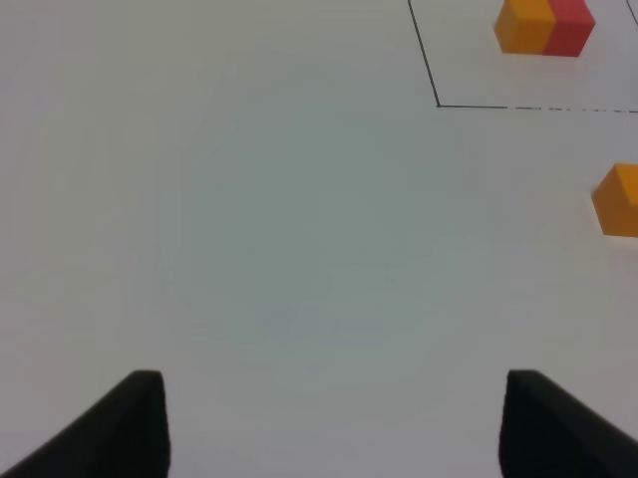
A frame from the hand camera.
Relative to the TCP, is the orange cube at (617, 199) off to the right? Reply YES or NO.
YES

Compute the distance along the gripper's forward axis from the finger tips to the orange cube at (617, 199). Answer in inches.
13.0in along the approach axis.

